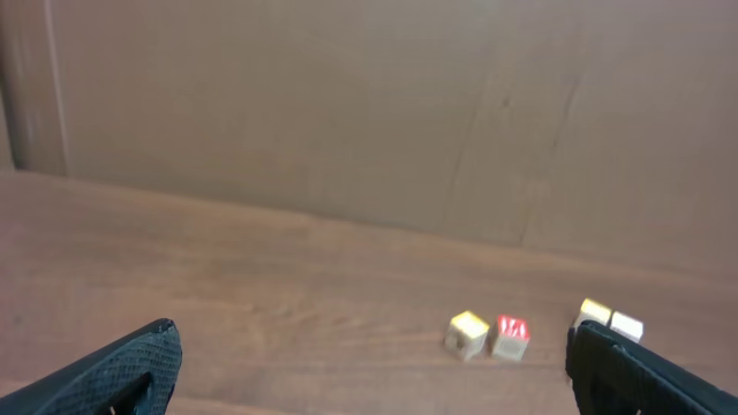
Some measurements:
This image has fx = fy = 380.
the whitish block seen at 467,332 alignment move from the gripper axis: Right: 10 cm; down: 20 cm.
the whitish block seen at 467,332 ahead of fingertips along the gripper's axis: 21 cm.
